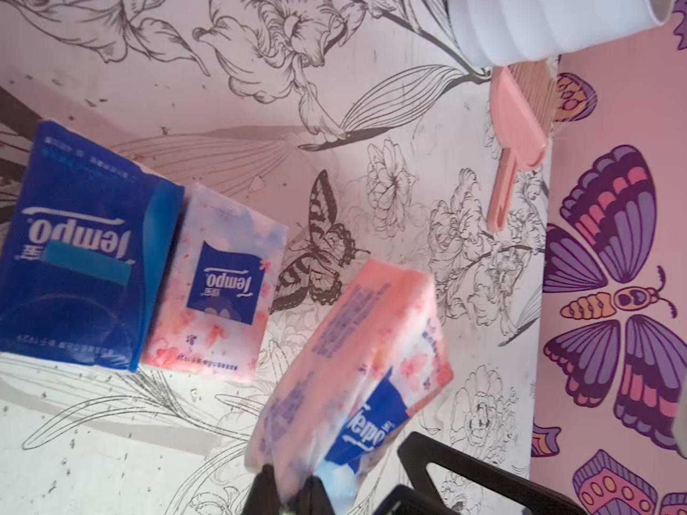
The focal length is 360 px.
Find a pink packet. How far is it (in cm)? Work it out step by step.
Position in the image: (206, 336)
Endpoints: (196, 373), (241, 204)
Size in pixels = sqrt((241 - 196)^2 + (373 - 204)^2) = 175 px
Actual size ≈ 6.9 cm
Distance = focal length * actual size / size in pixels = 360 * 6.9 / 175 = 14.2 cm
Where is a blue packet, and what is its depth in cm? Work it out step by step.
Position in the image: (68, 306)
Endpoints: (50, 360), (117, 155)
Size in pixels = sqrt((117 - 50)^2 + (360 - 155)^2) = 216 px
Actual size ≈ 6.8 cm
Distance = focal length * actual size / size in pixels = 360 * 6.8 / 216 = 11.3 cm
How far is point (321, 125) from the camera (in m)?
0.211
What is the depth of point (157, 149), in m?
0.159
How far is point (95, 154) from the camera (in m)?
0.121
